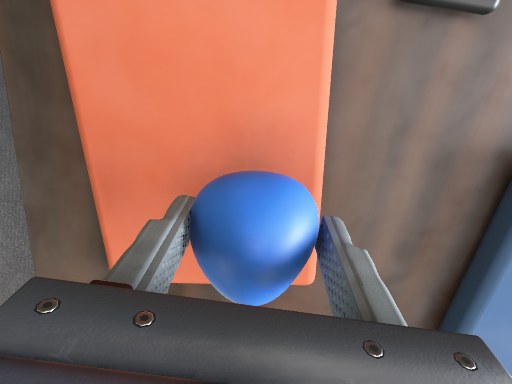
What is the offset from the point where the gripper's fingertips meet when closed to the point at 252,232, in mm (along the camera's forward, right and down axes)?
(-38, -2, 0)

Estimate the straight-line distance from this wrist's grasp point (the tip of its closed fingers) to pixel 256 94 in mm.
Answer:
76

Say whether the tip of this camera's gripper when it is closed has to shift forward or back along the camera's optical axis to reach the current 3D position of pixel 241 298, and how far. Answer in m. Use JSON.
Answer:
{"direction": "back", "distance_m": 0.028}

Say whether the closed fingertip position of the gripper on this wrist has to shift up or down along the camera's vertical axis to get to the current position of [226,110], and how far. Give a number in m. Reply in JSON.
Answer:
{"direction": "up", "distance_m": 0.065}

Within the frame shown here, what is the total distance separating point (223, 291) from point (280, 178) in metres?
0.058

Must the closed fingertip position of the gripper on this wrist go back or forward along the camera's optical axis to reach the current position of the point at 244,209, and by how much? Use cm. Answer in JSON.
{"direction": "back", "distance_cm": 3.4}

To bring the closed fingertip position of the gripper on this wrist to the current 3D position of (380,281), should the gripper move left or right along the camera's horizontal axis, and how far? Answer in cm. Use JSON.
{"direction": "right", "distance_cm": 4.5}

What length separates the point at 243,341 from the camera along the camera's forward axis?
0.212 ft

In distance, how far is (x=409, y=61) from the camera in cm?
19.4

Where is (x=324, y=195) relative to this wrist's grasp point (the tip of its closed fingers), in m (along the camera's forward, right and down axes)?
(0.067, 0.051, -0.013)

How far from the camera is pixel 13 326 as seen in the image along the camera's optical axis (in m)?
0.060

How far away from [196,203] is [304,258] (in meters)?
0.055

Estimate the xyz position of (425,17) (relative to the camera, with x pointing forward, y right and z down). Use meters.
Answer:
(0.185, 0.102, -0.105)

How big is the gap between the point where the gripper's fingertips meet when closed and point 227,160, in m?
0.054

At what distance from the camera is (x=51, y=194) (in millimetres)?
238

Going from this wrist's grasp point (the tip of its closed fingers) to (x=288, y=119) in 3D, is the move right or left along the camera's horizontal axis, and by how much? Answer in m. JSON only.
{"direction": "right", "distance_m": 0.019}

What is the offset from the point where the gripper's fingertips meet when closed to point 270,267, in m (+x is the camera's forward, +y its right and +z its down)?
(-0.037, 0.005, 0.015)

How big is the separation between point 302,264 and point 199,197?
56 millimetres

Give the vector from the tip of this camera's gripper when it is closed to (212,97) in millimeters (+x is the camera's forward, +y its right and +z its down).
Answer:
(20, -27, -72)

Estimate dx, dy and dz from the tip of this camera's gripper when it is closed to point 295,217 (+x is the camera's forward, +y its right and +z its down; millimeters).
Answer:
(-31, 16, -5)
